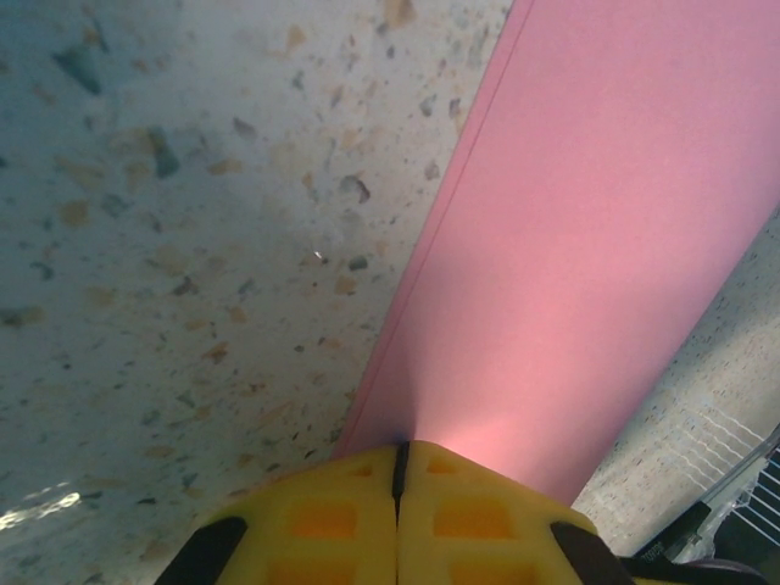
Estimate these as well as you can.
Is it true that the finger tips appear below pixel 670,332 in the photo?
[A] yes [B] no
A
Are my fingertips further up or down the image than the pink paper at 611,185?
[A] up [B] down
B
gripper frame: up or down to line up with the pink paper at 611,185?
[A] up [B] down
A
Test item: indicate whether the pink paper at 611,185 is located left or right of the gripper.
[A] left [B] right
B
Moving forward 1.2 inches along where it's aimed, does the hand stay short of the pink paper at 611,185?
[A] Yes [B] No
B
